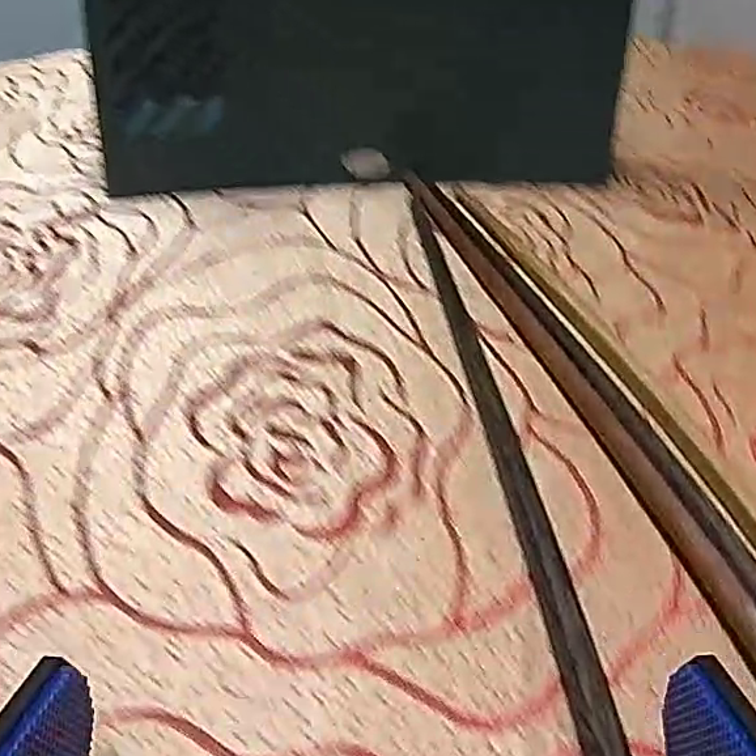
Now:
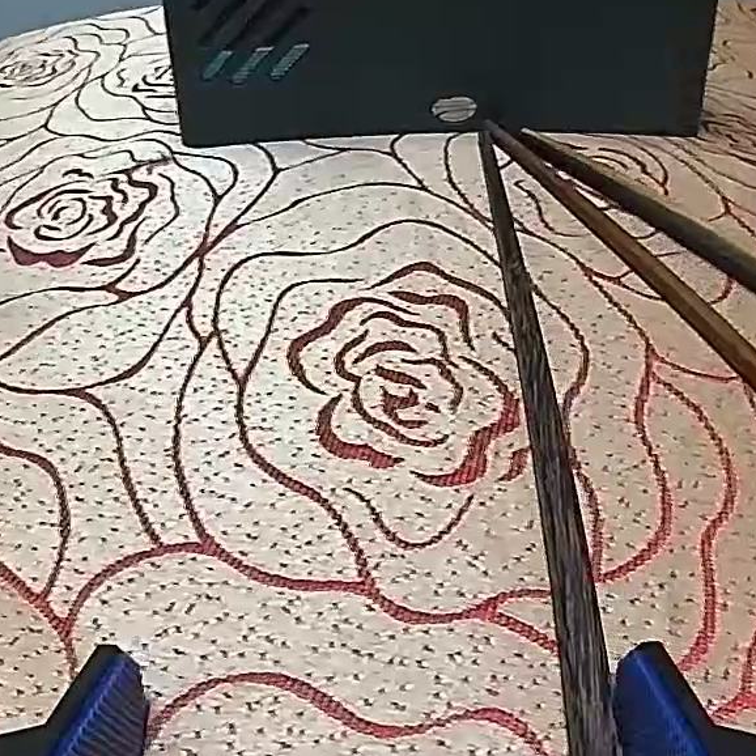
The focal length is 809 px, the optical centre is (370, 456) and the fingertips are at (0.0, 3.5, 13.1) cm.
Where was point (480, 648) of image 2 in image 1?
[344, 690]
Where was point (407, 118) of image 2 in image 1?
[318, 172]
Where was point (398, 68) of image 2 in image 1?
[314, 123]
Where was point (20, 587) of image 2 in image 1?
out of view
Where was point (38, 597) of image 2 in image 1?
out of view
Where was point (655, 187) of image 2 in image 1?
[555, 241]
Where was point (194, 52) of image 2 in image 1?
[113, 111]
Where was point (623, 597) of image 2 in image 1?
[482, 644]
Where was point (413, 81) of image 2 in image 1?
[328, 135]
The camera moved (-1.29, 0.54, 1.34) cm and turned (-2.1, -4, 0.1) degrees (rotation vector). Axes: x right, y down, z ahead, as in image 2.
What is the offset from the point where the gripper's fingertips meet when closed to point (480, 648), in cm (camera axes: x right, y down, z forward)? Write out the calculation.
Match in image 1: (344, 690)
Lens distortion: small
With the camera's turn undone = (344, 690) rotated by (2.1, 4, -0.1) degrees = (401, 658)
Parallax in x = 401 - 480 = -79 px
Pixels from centre = 401 - 370 = 31 px
Depth = (focal length * move right - pixels from centre * move ahead) / parallax = (809 * (-1.29) - 31 * 1.34) / (-79) = (-1043.61 - 41.54) / (-79) = -1085.15 / (-79) = 13.7 cm
Right of the camera = (x - centre x) * depth / focal length = (480 - 370) * 13.7 / 809 = 1.9 cm
Down from the camera = (y - centre y) * depth / focal length = (648 - 456) * 13.7 / 809 = 3.3 cm
Offset = (right, down, depth) - fingertips = (1.9, 3.3, 13.7) - (0.0, 3.5, 13.1) = (1.9, -0.2, 0.6) cm
Would closing now pinch that exact spot? maybe
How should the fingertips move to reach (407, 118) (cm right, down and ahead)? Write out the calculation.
Match in image 1: (318, 172)
Lens distortion: too large to triangulate
Estimated depth ~ 28.4 cm
Right of the camera ~ 1.4 cm
Down from the camera ~ -12.7 cm
Offset = (right, down, depth) - fingertips = (1.4, -12.7, 28.4) - (0.0, 3.5, 13.1) = (1.4, -16.2, 15.3) cm
Would closing now pinch that exact spot? no
